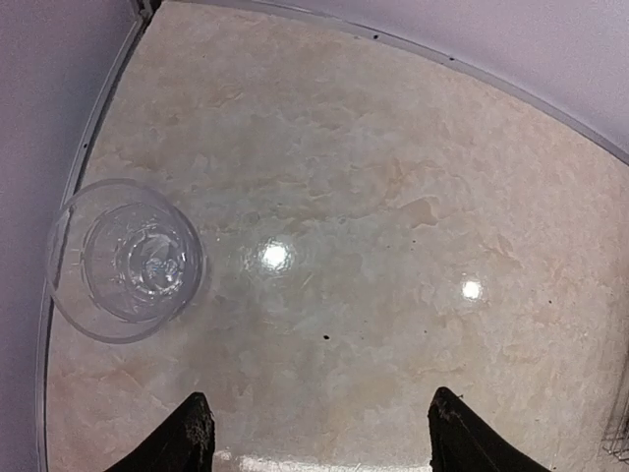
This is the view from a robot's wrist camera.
I'm trying to tell which is farther from the camera, point (142, 257) or point (587, 431).
Point (587, 431)
Which is further off, point (377, 89) or point (120, 107)?
Point (377, 89)
Point (587, 311) vs point (214, 403): is the first one nearer the camera?
No
Give an estimate of the distance between point (377, 89) and point (160, 57).
~23.6 cm
i need the depth for point (160, 57)
~31.1 cm
Now find how far point (142, 257) is from point (120, 107).
~15.6 cm
